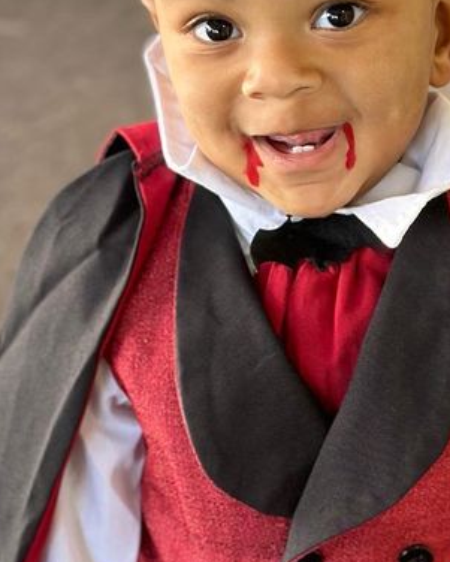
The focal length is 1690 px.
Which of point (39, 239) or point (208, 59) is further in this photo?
point (39, 239)

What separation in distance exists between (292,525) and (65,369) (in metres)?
0.15

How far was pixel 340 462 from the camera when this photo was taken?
33.7 inches

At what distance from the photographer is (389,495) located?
855 millimetres

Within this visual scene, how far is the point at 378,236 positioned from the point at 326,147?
74mm

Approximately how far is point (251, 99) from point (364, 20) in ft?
0.21

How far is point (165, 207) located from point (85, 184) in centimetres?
5

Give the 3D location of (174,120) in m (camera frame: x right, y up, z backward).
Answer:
(-0.03, 0.08, -0.88)

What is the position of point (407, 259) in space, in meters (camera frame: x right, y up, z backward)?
(0.09, 0.01, -0.87)

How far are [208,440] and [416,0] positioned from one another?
24 centimetres

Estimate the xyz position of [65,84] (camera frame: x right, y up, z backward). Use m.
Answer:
(-0.23, 0.29, -2.53)

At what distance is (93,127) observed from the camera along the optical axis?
2409mm

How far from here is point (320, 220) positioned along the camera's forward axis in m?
0.87

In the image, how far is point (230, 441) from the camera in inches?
34.0

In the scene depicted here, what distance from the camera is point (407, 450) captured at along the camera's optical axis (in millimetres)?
857

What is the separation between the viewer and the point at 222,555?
36.0 inches

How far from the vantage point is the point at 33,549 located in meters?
0.94

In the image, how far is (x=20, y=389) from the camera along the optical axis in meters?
0.92

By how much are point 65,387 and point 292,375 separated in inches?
4.9
